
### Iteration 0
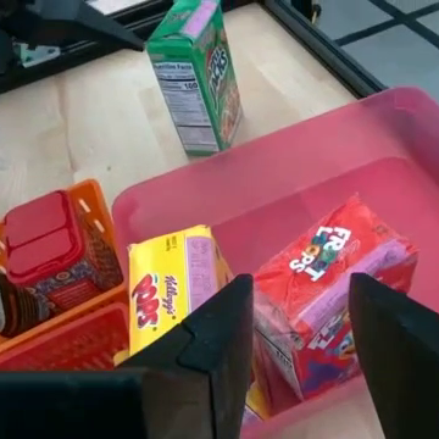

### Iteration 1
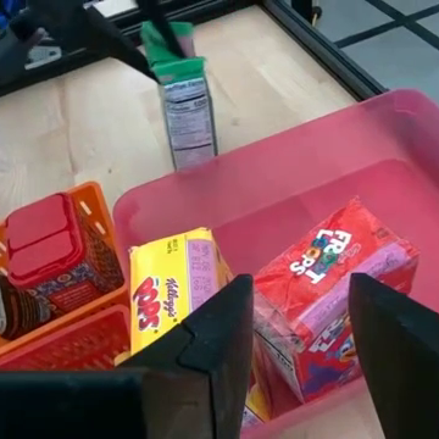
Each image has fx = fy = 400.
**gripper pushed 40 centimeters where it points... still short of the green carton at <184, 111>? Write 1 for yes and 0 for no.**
0

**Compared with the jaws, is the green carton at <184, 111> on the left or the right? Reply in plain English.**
Easy: left.

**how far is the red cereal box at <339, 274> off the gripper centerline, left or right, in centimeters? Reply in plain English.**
2.1 centimeters to the right or so.

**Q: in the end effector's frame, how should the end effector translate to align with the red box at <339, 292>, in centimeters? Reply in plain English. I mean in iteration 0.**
2.0 centimeters to the right and 2.5 centimeters down.

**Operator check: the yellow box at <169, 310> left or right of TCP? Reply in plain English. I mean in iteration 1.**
Left.

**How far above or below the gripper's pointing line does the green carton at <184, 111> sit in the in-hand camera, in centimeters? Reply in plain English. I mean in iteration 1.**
Estimate: 2.8 centimeters up.

